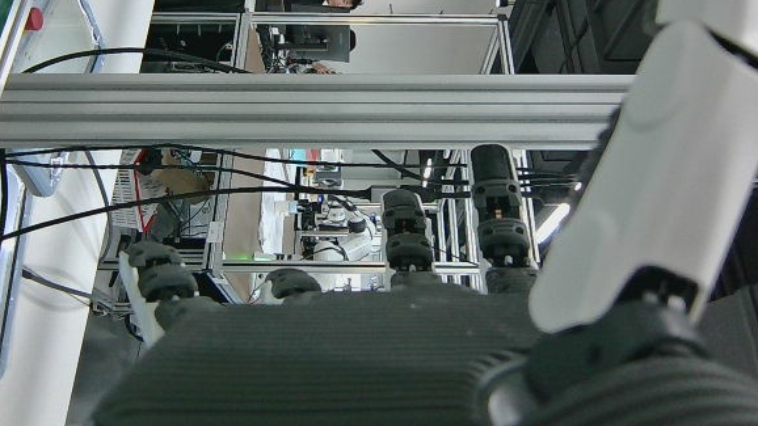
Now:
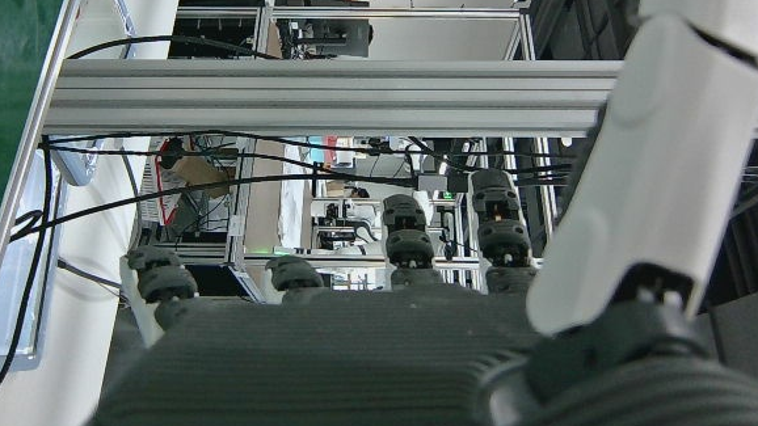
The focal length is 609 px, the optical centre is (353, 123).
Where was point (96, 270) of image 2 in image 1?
[65, 280]
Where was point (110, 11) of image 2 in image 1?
[78, 20]
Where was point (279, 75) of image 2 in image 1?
[235, 87]
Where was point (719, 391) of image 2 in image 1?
on the gripper
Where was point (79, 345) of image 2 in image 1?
[47, 355]
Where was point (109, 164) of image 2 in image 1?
[79, 174]
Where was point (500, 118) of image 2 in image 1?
[453, 130]
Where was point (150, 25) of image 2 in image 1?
[122, 32]
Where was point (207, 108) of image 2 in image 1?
[163, 120]
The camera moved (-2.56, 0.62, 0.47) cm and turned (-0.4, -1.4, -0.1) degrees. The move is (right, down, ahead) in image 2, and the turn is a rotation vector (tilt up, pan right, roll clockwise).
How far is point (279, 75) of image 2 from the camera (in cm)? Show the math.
Same point in image 1: (235, 87)
Lens distortion: small
Corrected for the turn = (235, 87) rotated by (0.4, 1.4, 0.1) degrees = (250, 83)
Parallax in x = 250 - 279 = -29 px
Pixels from centre = 250 - 353 = -103 px
Depth = (focal length · move right - pixels from centre · move ahead) / parallax = (609 · (-2.56) - (-103) · 0.47) / (-29) = (-1559.04 - (-48.41)) / (-29) = -1510.63 / (-29) = 52.1 cm
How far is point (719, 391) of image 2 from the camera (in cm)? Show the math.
Same point in image 1: it moves with the camera, so can't triangulate
Depth by eye ≈ 7.8 cm
